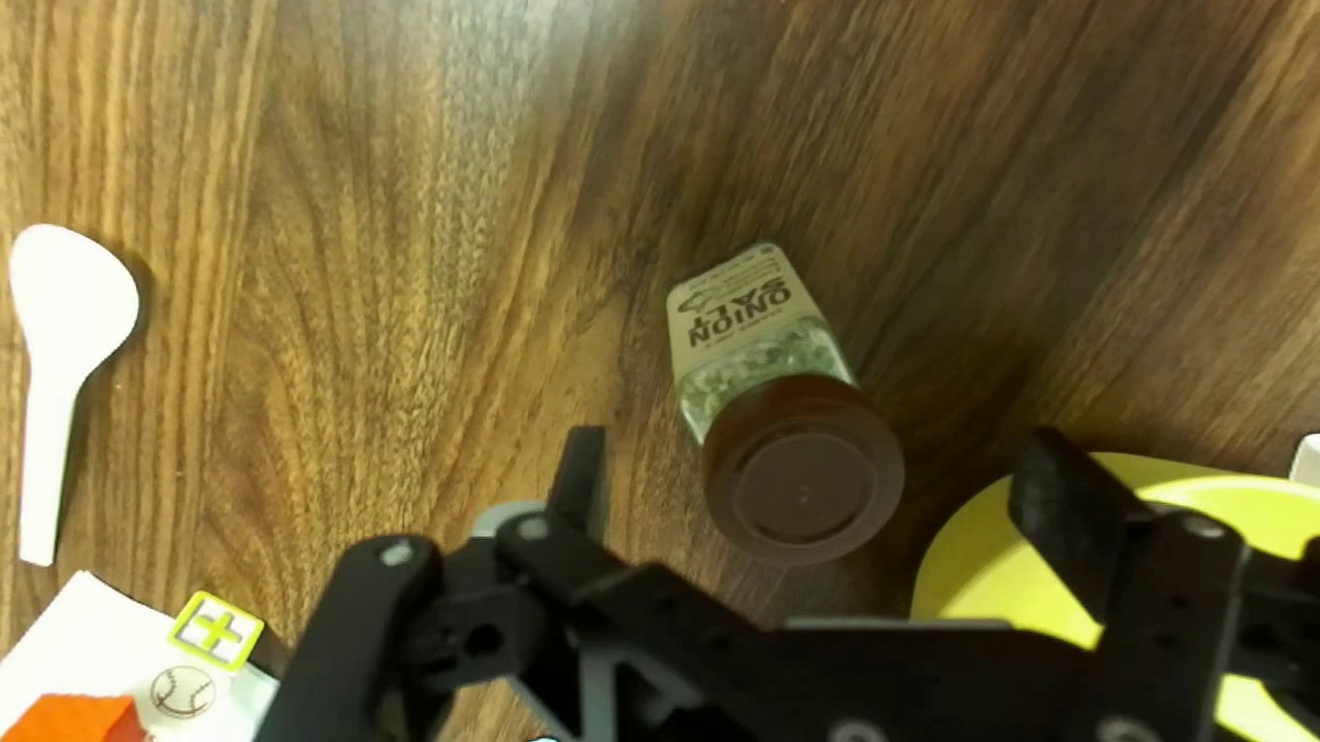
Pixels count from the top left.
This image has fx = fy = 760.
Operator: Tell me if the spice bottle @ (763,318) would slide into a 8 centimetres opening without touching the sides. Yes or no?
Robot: yes
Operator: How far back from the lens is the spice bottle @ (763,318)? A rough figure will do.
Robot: 19 centimetres
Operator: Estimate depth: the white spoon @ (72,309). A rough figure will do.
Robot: 24 centimetres
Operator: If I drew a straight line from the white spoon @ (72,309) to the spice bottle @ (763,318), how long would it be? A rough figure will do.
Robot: 22 centimetres
